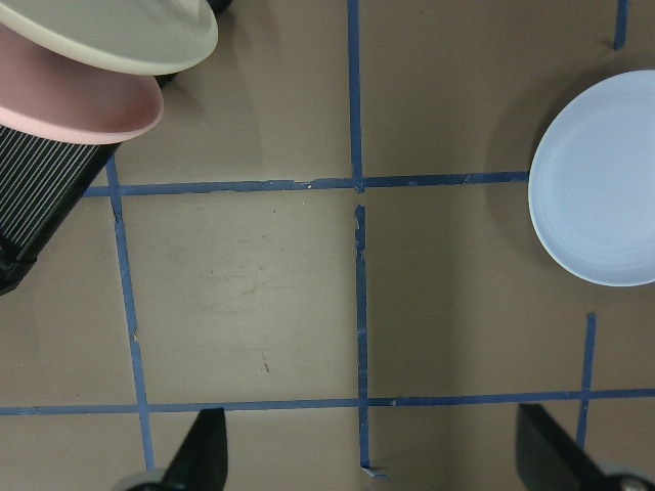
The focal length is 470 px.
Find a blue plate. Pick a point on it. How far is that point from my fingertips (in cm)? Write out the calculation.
Where the fingertips would meet: pixel (367, 417), depth ≈ 16.0 cm
Blue plate: pixel (604, 195), depth ≈ 46.5 cm
Forward = object depth - fingertip depth = 46.5 - 16.0 = 30.5 cm
Right of the fingertips ≈ 25.7 cm
Down from the fingertips ≈ -10.8 cm
Straight-line distance = √(forward² + right² + down²) = √(30.5² + 25.7² + (-10.8)²) = 41.3 cm
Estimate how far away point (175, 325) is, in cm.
50.0
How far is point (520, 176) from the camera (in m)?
0.466
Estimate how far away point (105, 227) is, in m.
0.476
